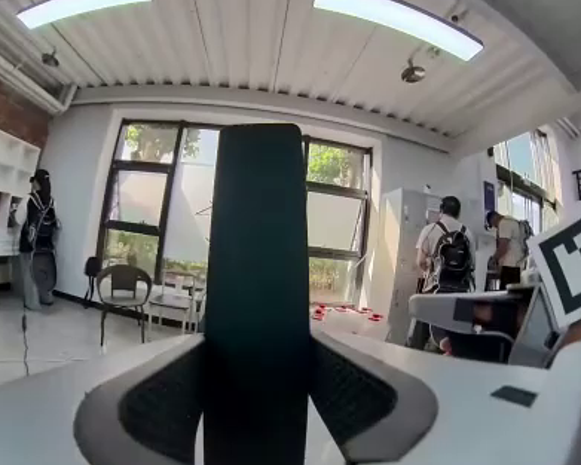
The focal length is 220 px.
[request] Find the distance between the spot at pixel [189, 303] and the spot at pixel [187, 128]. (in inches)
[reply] About 85.7 in.
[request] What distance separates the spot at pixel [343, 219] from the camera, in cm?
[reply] About 290.5 cm.
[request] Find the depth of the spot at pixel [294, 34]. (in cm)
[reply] About 154.3 cm.
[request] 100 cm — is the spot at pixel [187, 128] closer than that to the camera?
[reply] No.
